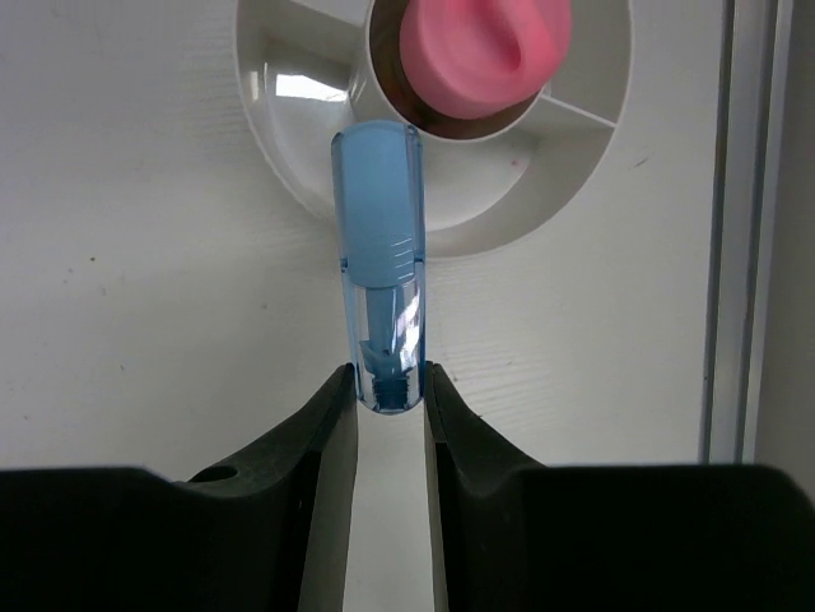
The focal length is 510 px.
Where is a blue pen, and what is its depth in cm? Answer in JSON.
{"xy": [375, 153], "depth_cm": 13.9}
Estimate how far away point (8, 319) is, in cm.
26.4
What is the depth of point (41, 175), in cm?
24.9
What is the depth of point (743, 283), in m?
0.347
